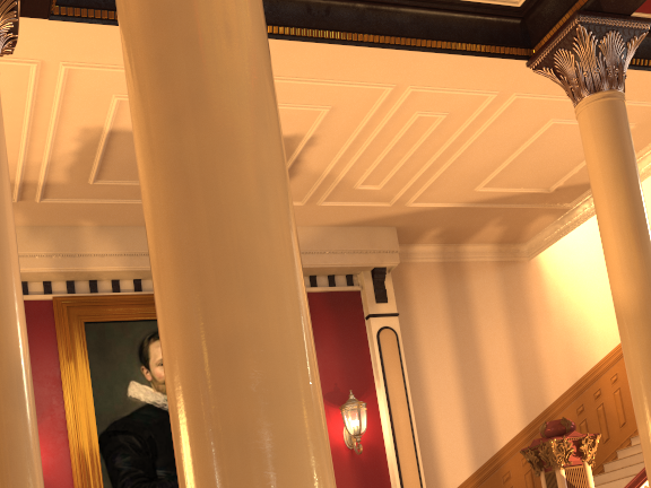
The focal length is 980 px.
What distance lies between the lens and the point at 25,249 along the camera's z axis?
10086 millimetres

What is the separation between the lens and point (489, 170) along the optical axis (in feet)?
34.8

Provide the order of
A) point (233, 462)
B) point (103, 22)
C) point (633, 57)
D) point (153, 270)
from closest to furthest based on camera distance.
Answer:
point (233, 462) < point (153, 270) < point (103, 22) < point (633, 57)

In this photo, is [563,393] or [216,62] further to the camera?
[563,393]

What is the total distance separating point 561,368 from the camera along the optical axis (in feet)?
41.1

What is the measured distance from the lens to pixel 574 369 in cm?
1260

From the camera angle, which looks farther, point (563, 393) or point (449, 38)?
point (563, 393)

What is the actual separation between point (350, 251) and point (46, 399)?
12.1 ft

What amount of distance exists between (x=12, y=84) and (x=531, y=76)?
421 cm

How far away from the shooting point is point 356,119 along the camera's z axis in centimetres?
914

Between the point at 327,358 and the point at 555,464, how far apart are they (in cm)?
416

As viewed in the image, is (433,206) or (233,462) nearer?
(233,462)

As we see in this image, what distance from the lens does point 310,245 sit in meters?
11.2

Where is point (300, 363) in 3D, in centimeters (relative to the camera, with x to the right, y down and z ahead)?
(-6, 26, 219)

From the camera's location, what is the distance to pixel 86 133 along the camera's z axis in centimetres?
869

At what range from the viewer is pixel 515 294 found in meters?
12.7

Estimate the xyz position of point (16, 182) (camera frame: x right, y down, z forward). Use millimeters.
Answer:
(-2754, -504, 9275)

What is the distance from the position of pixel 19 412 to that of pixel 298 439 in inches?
131

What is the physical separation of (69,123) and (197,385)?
22.1 ft

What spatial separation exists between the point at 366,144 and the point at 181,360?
751 centimetres

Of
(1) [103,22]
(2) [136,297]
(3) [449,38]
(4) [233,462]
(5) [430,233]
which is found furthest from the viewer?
(5) [430,233]

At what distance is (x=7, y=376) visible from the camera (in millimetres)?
5075

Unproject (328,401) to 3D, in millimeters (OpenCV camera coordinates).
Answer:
(40, 1751, 10986)
